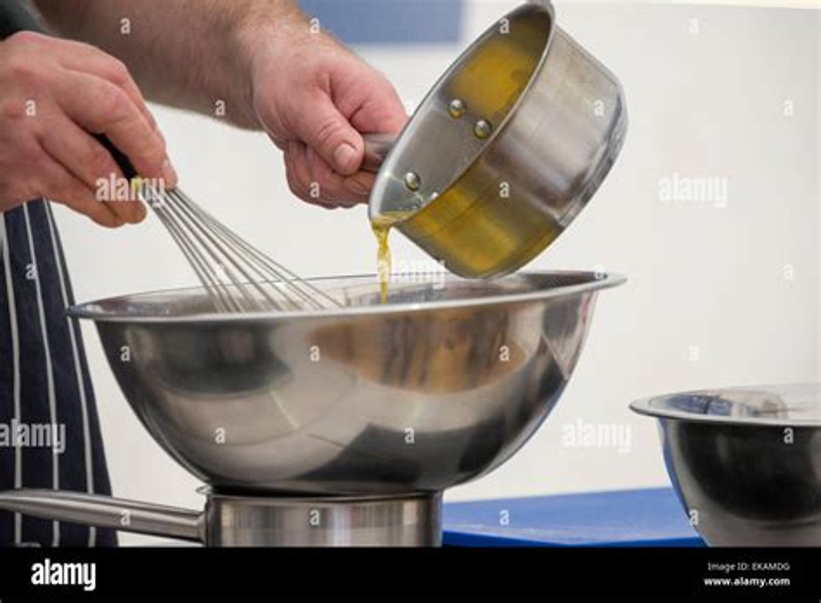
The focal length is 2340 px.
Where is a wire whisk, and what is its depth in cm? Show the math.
Location: (231, 260)
Opposite edges: (139, 194), (335, 307)
Span in pixels = √((335 - 139)² + (307 - 194)²) = 226 px
Real span ≈ 13.6 cm
Depth = focal length · real span / span in pixels = 2340 · 13.6 / 226 = 140.8 cm
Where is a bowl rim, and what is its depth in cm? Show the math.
Location: (352, 312)
Opposite edges: (66, 312), (622, 281)
Span in pixels = √((622 - 66)² + (312 - 281)²) = 557 px
Real span ≈ 30.5 cm
Depth = focal length · real span / span in pixels = 2340 · 30.5 / 557 = 128.1 cm
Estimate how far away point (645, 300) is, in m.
1.777
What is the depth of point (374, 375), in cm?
123.0
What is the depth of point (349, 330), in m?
1.212
